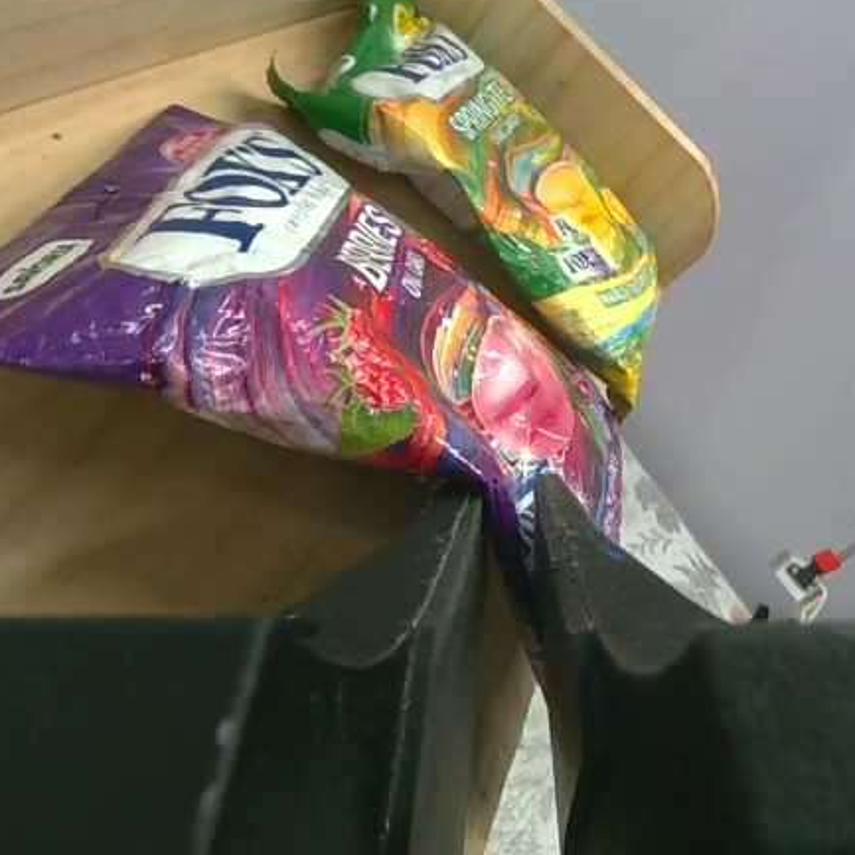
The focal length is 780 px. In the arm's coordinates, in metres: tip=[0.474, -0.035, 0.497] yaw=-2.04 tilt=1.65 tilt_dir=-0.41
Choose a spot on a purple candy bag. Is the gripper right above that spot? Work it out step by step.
Purple candy bag: at (218, 273)
Spot straight below the gripper: (377, 590)
Error right in the picture ≈ -0.063 m
Error up in the picture ≈ 0.009 m
Picture right, in the arm's axes = (cos(yaw), sin(yaw)) = (cos(-2.04), sin(-2.04)) = (-0.452, -0.892)
Picture up, in the arm's axes = (-sin(yaw), cos(yaw)) = (0.892, -0.452)
Move = error right × picture right + error up × picture up = -0.063 × (-0.452, -0.892) + 0.009 × (0.892, -0.452) = (0.037, 0.052) m
Goal = tip + move = (0.474, -0.035) + (0.037, 0.052) = (0.511, 0.017) m
Length of the move = √(0.037² + 0.052²) = 0.064 m
Lined up (within 0.02 m)? 0.064 ≥ 0.02, so no
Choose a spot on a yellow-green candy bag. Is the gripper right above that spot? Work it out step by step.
Yellow-green candy bag: at (409, 103)
Spot straight below the gripper: (377, 590)
Error right in the picture ≈ -0.035 m, ignoring height (the point only appears right of the landing spot because of the viewpoint)
Error up in the picture ≈ 0.127 m
Picture right, in the arm's axes = (cos(yaw), sin(yaw)) = (cos(-2.04), sin(-2.04)) = (-0.452, -0.892)
Picture up, in the arm's axes = (-sin(yaw), cos(yaw)) = (0.892, -0.452)
Move = error right × picture right + error up × picture up = -0.035 × (-0.452, -0.892) + 0.127 × (0.892, -0.452) = (0.129, -0.026) m
Goal = tip + move = (0.474, -0.035) + (0.129, -0.026) = (0.603, -0.061) m
Length of the move = √(0.129² + (-0.026)²) = 0.132 m
Lined up (within 0.02 m)? 0.132 ≥ 0.02, so no
